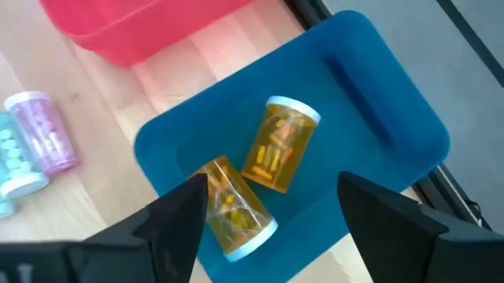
1. The blue plastic bin located at (379, 111) within 36cm of the fingers' ends? Return JSON.
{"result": true}
